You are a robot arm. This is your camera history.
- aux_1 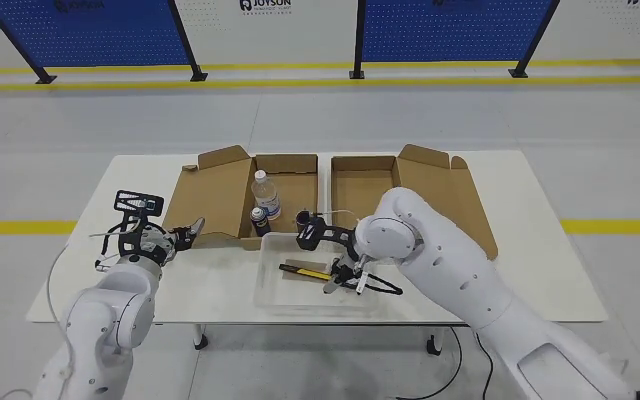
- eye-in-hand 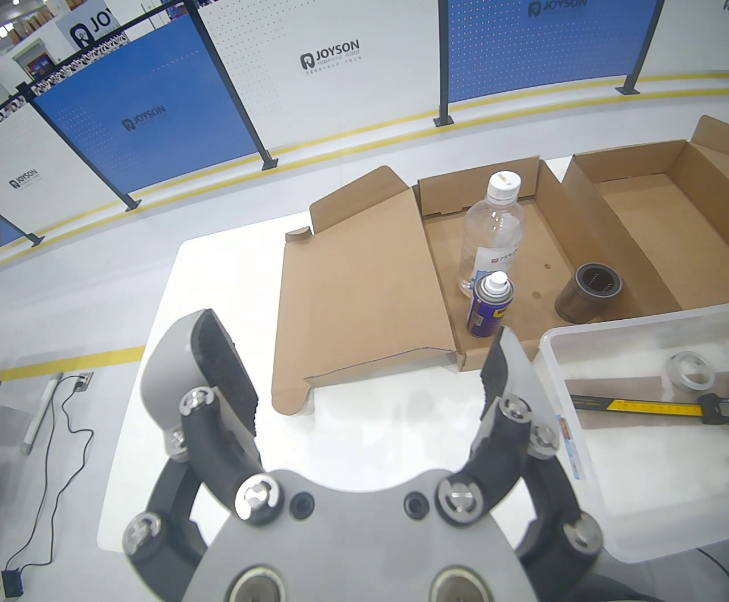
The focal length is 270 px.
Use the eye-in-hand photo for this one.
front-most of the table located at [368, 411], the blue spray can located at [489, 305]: the blue spray can
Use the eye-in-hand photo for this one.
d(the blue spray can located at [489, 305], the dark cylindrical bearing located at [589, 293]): 12.0cm
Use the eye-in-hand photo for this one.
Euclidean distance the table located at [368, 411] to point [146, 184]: 322.3cm
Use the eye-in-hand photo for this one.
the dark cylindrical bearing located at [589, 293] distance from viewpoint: 30.7cm
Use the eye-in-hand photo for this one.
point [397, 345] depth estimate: 34.8cm
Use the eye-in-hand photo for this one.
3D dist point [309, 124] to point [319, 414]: 244.4cm
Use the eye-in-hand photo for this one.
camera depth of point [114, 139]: 208.2cm
